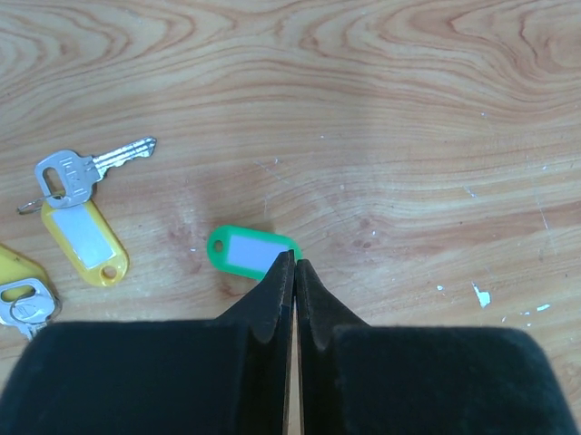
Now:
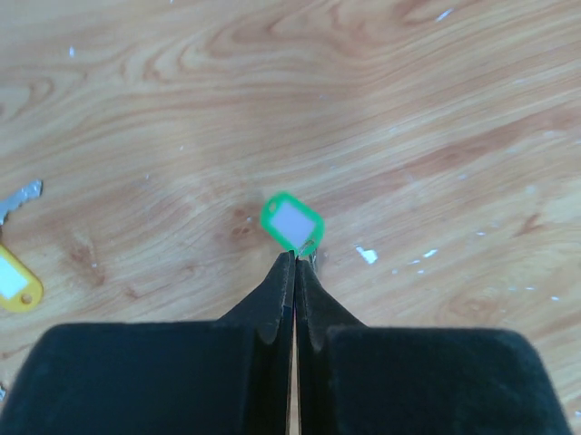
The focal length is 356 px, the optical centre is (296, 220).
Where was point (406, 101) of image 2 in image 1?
[566, 139]
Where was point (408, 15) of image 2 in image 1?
out of view
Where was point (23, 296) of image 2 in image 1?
[105, 269]
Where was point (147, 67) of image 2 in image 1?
[306, 32]
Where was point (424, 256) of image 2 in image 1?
[537, 309]
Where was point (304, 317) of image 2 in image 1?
on the gripper
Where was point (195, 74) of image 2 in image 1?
[357, 55]
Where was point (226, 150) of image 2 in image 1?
[369, 151]
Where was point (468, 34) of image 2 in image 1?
out of view
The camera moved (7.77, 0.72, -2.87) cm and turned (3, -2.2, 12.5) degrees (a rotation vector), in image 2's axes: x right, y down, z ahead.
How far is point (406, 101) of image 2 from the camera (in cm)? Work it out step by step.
Match in image 1: (566, 139)
Lens distortion: small
Corrected for the turn = (566, 139) rotated by (-3, 2.2, -12.5) degrees = (561, 98)
Disparity in x = 561 − 406 = 155 px
Pixels from centre = 561 − 296 = 265 px
Depth = (focal length × move right − pixels from centre × move ahead) ÷ disparity = (356 × 7.77 − 265 × (-2.87)) ÷ 155 = (2766.12 − (-760.55)) ÷ 155 = 3526.67 ÷ 155 = 22.8 cm
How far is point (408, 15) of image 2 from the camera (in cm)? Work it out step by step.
Match in image 1: out of view, so can't triangulate
Depth by eye ≈ 22.0 cm
